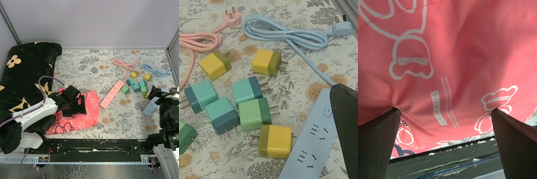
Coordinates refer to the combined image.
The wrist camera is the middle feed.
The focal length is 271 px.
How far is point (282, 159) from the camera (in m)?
0.381
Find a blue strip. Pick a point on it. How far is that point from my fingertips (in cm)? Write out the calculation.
Where the fingertips would meet: pixel (253, 90), depth: about 14.9 cm
Blue strip: pixel (307, 151), depth: about 35.3 cm
Ahead = object depth - fingertip depth = 35.3 - 14.9 = 20.4 cm
Right of the fingertips: about 7.0 cm
Down from the fingertips: about 10.6 cm
Straight-line distance = sqrt(ahead^2 + right^2 + down^2) = sqrt(20.4^2 + 7.0^2 + 10.6^2) = 24.0 cm
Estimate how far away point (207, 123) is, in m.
0.434
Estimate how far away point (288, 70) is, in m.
0.486
